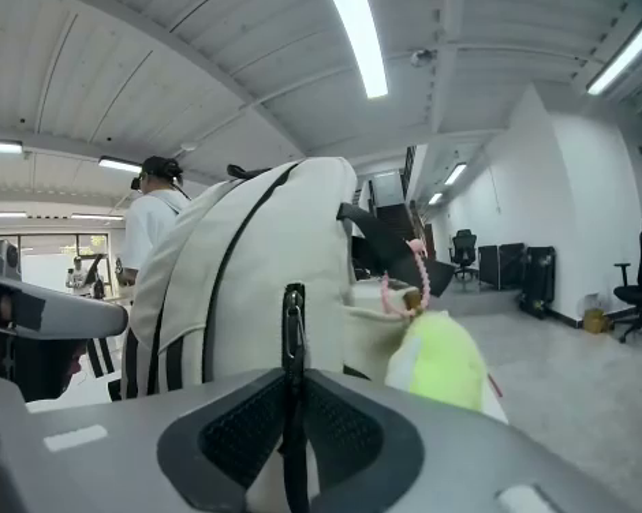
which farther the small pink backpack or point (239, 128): Not in this picture
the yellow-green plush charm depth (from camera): 0.09 meters
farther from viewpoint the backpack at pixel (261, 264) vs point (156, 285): Point (156, 285)
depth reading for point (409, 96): 2.14 meters
